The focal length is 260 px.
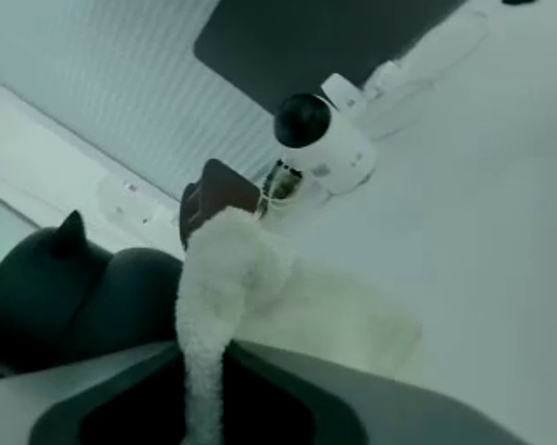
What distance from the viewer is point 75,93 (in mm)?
452

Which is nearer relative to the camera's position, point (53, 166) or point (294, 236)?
point (294, 236)

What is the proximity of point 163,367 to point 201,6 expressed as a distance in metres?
0.48

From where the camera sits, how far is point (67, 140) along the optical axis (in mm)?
542

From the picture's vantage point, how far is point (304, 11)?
308mm

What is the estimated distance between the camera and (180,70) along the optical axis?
0.42 m

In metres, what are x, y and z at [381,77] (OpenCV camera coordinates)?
(0.149, -0.193, 0.340)

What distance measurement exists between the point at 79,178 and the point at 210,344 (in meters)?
1.92

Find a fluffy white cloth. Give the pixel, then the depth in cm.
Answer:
[226, 274], 10.6 cm

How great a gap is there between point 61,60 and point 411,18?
66.6 centimetres

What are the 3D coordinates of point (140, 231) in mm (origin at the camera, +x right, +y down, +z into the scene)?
(-954, 68, 1665)

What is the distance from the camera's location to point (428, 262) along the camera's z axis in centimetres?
17.9

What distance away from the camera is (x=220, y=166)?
472mm

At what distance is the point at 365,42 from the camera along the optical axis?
0.33 metres

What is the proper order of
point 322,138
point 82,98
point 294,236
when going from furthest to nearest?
point 82,98
point 294,236
point 322,138

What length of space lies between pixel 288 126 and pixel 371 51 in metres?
0.20

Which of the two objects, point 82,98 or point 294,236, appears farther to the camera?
point 82,98

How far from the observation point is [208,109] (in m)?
0.48
